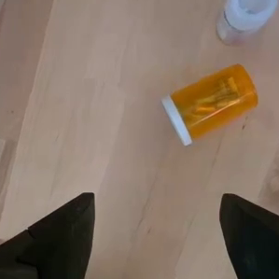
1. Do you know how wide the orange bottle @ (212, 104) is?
Approximately 4.1cm
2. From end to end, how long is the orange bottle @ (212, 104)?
Approximately 6.9cm
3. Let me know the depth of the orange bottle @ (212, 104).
Approximately 23.6cm
